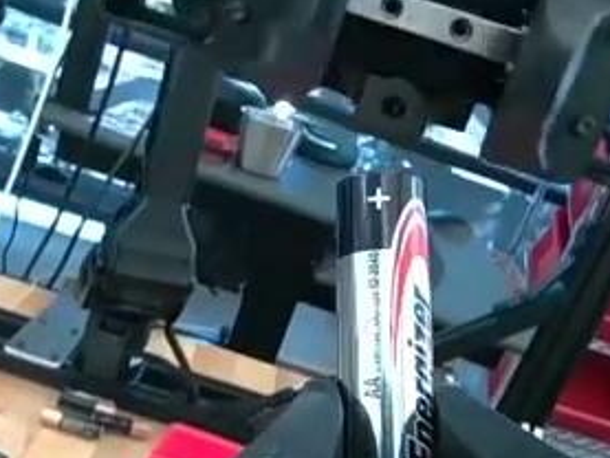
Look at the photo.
- range to point x=113, y=241: 57.0 cm
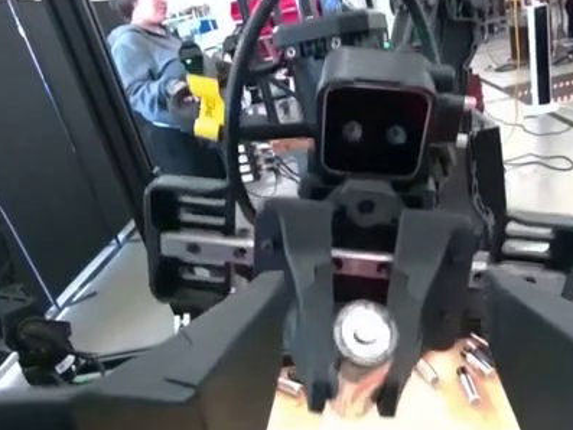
- range to point x=381, y=351: 9.5 cm
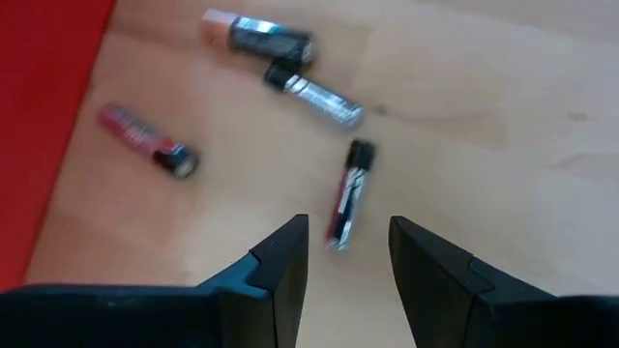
- range to point x=35, y=169: 14.8 cm
